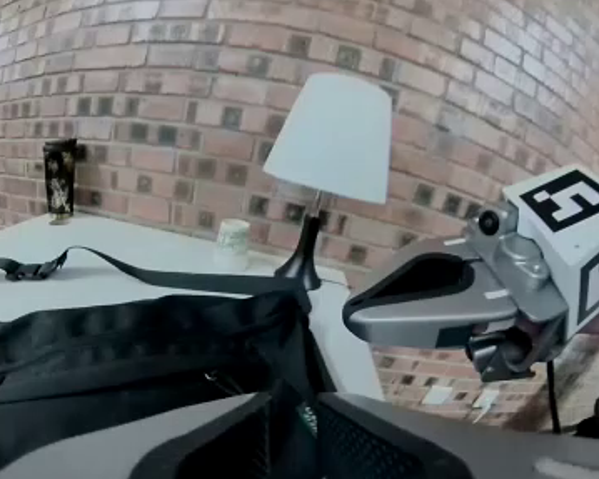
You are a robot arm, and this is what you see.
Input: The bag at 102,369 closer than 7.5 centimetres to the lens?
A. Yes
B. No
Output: B.
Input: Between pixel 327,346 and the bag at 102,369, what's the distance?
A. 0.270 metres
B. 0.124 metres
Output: A.
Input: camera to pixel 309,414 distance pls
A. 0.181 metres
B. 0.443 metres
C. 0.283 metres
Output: A.
